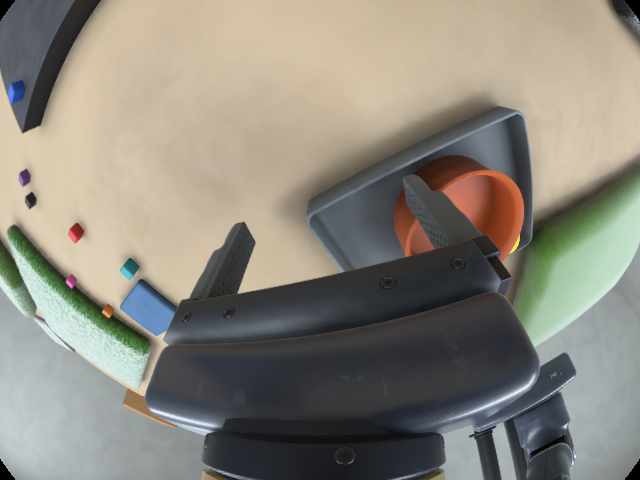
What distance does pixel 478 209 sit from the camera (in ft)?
0.619

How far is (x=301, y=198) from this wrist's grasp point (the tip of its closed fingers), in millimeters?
46

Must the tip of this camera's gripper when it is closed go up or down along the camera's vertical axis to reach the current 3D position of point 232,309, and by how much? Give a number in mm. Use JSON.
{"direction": "down", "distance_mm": 42}

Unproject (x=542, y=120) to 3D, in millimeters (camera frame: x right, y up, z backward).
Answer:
(221, 119, -134)

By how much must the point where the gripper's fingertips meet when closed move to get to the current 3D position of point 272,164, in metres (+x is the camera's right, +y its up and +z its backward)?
(-0.040, 0.041, -0.022)

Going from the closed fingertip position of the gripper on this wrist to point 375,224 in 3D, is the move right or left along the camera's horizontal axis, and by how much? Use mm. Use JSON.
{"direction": "right", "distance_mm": 47}

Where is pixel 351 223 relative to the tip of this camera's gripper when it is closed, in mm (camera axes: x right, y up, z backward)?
(25, -5, -50)

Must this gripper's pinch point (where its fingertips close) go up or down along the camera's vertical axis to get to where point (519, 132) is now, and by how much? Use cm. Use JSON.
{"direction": "up", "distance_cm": 7.0}

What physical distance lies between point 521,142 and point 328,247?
19.4cm

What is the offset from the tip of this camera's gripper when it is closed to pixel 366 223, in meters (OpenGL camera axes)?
(0.039, -0.005, -0.050)

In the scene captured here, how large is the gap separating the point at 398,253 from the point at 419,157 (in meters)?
0.108

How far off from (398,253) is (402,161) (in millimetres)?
104

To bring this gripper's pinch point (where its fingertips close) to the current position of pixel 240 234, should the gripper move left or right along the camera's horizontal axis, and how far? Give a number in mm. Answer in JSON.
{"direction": "left", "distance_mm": 55}

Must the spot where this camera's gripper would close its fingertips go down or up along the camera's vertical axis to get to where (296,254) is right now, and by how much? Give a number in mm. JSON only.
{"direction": "down", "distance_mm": 34}

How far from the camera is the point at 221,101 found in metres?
0.145

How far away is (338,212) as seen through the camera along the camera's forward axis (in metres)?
0.199

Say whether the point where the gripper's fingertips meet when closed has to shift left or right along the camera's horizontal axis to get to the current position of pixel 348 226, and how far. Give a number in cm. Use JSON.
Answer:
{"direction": "right", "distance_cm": 2.3}

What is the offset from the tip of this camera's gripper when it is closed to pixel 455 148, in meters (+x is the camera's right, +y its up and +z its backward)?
(0.110, 0.057, -0.006)

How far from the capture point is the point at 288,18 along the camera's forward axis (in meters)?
0.110

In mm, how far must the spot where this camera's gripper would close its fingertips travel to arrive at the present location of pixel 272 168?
60
